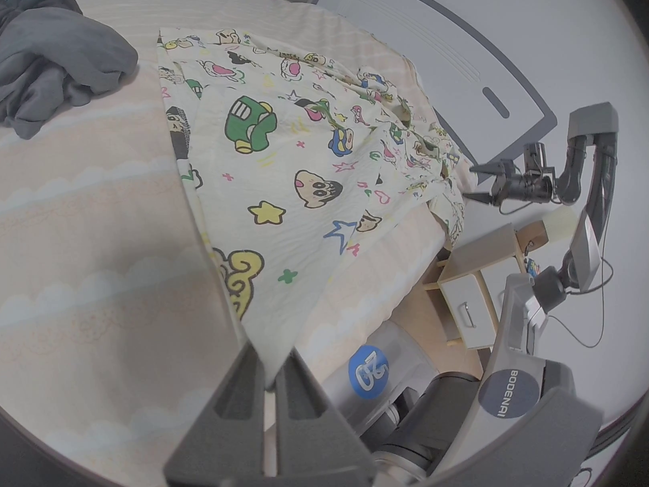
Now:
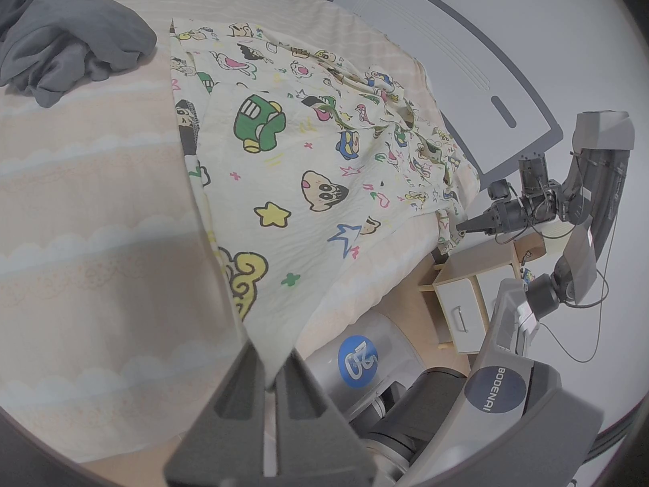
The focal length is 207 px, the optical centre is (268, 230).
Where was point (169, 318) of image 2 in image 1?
[172, 367]
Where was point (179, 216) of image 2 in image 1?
[172, 255]
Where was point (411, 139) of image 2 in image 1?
[407, 137]
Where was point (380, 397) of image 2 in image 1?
[393, 405]
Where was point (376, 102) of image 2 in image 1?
[372, 103]
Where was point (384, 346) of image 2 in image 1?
[394, 351]
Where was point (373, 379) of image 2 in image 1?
[385, 388]
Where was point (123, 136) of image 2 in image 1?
[107, 167]
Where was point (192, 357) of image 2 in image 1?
[200, 404]
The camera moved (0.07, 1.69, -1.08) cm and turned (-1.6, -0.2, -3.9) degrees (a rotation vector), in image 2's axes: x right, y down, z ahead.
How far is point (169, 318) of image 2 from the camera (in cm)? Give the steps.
Same point in image 1: (172, 367)
Lens distortion: too large to triangulate
Depth by eye ≈ 10.4 cm
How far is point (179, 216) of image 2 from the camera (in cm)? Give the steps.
Same point in image 1: (172, 255)
Lens distortion: small
Corrected for the turn = (172, 255) rotated by (1.6, 0.2, 3.9) degrees = (172, 243)
Parallax in y = 243 - 216 = 27 px
Pixels from centre = 243 - 230 = 13 px
Depth = (focal length × move down - pixels from centre × move ahead) / parallax = (207 × 1.69 - 13 × (-1.08)) / 27 = (349.83 - (-14.04)) / 27 = 363.87 / 27 = 13.5 cm
